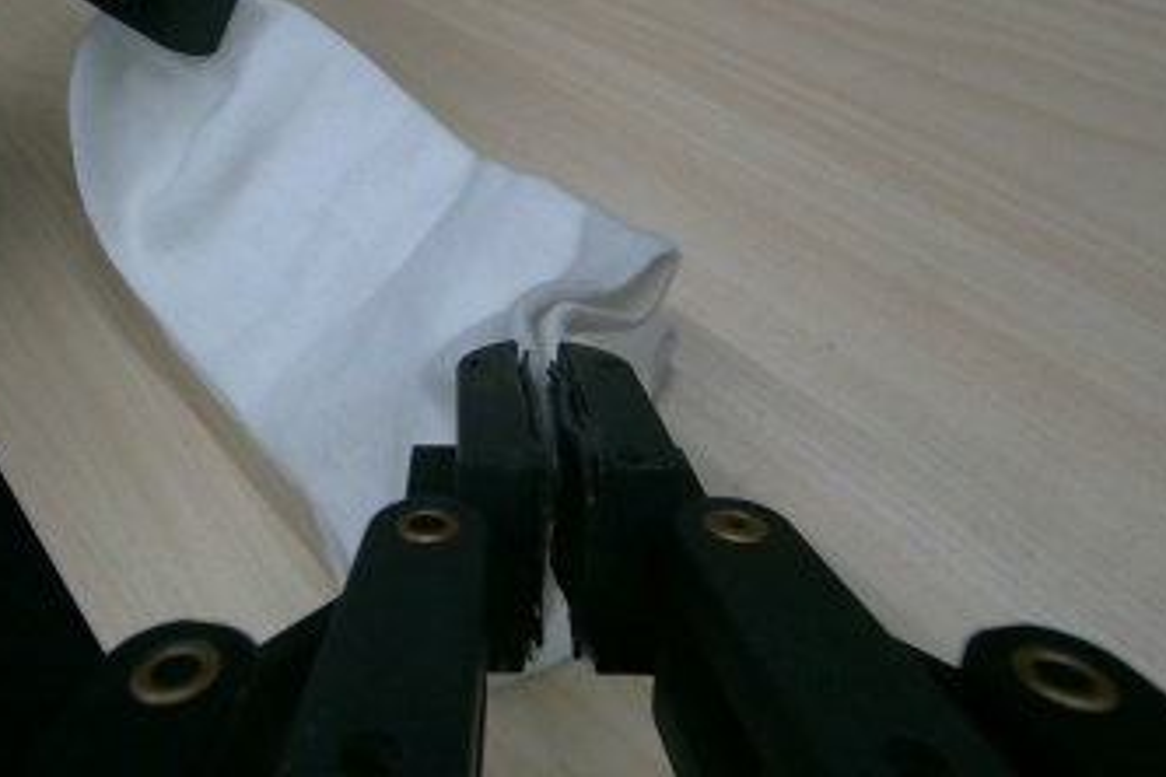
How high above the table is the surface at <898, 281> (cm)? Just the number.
0.0
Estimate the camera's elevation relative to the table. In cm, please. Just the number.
15.9
